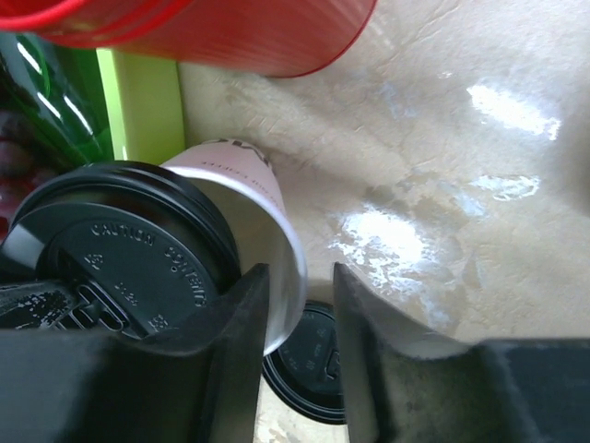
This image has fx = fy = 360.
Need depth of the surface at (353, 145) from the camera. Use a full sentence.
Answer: The z-distance from the camera to the surface at (353, 145) is 21.1 centimeters.
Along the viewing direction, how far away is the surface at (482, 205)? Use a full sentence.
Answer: Seen from the camera, the surface at (482, 205) lies at a depth of 19.8 centimeters.
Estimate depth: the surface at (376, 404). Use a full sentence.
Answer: The depth of the surface at (376, 404) is 6.3 centimeters.
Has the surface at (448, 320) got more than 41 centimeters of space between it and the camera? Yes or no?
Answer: no
